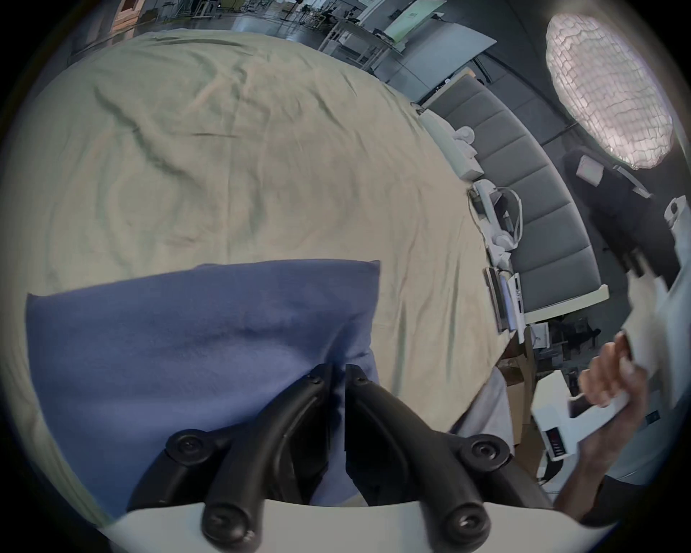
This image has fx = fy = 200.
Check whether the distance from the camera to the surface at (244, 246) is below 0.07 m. No
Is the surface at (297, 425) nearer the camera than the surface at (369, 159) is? Yes
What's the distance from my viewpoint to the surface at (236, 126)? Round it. Approximately 0.16 m
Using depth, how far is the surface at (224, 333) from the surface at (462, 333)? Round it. Approximately 0.30 m
